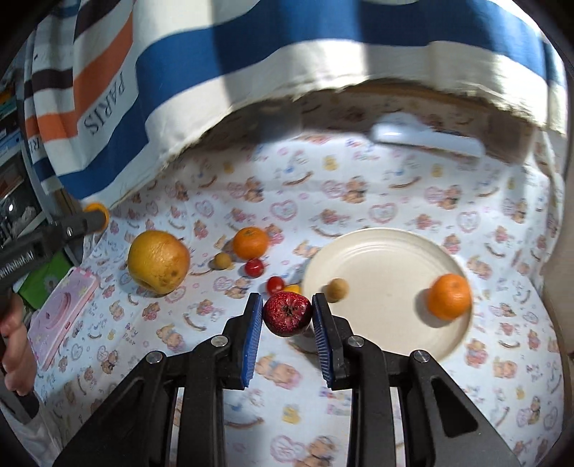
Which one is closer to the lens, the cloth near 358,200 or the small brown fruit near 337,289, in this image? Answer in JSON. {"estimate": "small brown fruit"}
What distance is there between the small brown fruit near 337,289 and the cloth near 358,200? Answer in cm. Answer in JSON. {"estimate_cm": 11.7}
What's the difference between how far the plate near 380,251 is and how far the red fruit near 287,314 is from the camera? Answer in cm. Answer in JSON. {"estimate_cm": 15.7}
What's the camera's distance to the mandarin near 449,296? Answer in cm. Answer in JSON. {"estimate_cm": 16.7}
